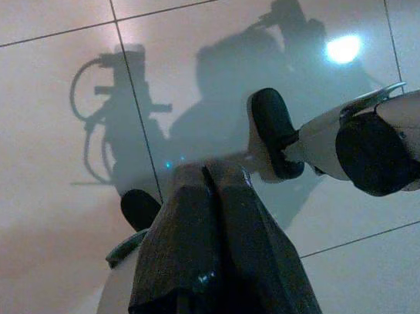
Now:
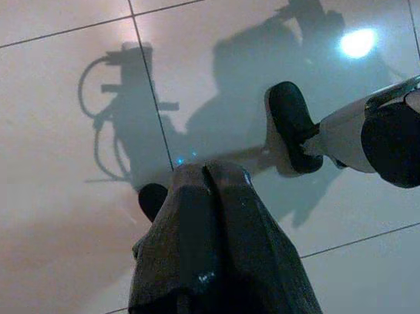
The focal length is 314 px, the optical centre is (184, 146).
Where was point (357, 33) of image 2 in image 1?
[338, 41]
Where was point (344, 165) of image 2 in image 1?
[322, 172]
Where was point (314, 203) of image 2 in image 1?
[296, 208]
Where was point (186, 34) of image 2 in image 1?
[170, 40]
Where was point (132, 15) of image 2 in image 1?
[115, 21]
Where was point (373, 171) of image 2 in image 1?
[347, 179]
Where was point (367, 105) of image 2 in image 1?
[341, 114]
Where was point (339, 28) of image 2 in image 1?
[320, 36]
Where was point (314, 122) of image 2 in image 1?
[295, 129]
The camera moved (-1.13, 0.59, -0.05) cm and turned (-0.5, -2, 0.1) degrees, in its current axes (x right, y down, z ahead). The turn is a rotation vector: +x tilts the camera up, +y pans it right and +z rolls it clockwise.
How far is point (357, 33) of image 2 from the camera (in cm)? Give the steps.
Match in image 1: (338, 41)
Lens distortion: small
With the camera's turn undone = (338, 41) rotated by (0.5, 2, -0.1) degrees = (352, 36)
Shift in x = 352 − 357 = -5 px, too small to triangulate
Depth by eye ≈ 64.1 cm
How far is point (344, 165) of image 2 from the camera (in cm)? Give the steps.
Match in image 1: (322, 172)
Lens distortion: small
With the camera's turn undone = (322, 172) rotated by (0.5, 2, -0.1) degrees = (335, 169)
Shift in x = 335 − 344 = -9 px, too small to triangulate
Depth by eye ≈ 45.8 cm
